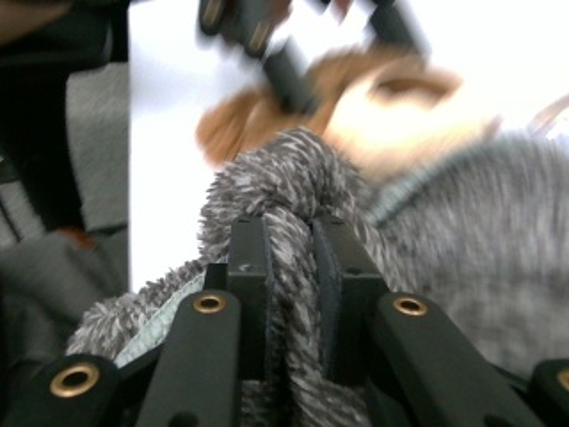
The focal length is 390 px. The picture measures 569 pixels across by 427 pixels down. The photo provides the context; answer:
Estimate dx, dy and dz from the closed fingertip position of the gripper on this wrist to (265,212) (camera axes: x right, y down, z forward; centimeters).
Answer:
(-0.4, -0.7, -0.7)

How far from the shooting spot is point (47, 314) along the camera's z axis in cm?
29.1

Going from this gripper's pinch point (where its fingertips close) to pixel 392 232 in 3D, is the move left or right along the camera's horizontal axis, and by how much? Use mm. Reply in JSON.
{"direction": "right", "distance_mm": 35}

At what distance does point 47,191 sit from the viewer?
0.442m

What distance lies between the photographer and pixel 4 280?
0.294m

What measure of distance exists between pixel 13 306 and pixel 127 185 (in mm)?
938

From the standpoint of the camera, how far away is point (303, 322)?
0.087 m

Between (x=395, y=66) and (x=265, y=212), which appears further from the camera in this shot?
(x=395, y=66)

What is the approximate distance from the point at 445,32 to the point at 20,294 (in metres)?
0.445

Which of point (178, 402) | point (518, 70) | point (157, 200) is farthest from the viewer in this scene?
point (518, 70)

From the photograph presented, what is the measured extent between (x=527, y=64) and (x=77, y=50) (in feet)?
1.280

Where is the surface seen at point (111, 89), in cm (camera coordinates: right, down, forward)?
(-67.0, -47.9, 143.5)

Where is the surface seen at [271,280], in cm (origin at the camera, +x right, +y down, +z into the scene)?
(-0.3, 1.4, 8.1)

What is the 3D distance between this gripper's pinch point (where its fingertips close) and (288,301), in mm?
28

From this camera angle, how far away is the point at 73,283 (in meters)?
0.306

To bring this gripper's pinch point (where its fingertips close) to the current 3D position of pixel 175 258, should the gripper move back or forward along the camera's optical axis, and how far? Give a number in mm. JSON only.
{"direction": "forward", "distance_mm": 123}

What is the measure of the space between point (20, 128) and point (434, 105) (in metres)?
0.391

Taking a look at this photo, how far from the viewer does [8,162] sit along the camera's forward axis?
0.405 meters

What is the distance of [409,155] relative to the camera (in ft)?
0.487

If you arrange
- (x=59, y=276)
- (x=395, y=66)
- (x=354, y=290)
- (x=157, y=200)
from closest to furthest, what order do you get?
(x=354, y=290) → (x=395, y=66) → (x=157, y=200) → (x=59, y=276)

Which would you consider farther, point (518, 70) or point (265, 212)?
point (518, 70)

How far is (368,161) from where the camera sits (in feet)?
0.490

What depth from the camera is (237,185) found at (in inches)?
4.56

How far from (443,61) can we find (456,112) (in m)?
0.233

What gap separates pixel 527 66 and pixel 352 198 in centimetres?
31.9

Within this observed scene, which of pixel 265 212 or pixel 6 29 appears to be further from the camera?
pixel 6 29

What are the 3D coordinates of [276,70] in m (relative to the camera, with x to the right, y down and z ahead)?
(-0.004, -0.062, 0.166)
